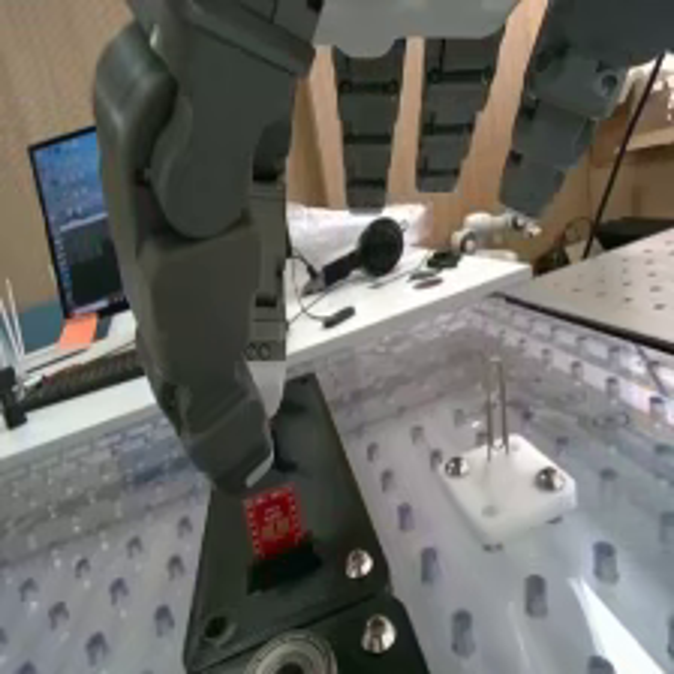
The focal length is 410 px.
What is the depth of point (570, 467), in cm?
16.7
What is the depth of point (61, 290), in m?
0.949
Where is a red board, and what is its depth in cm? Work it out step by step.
Position in the image: (275, 525)
Opposite edges: (251, 529), (298, 516)
Apparent size = √((298 − 251)² + (529 − 516)²) = 49 px
Physical size ≈ 1.7 cm
Depth = focal length × physical size ÷ apparent size = 410 × 1.7 ÷ 49 = 14.2 cm
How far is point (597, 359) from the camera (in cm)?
23.6
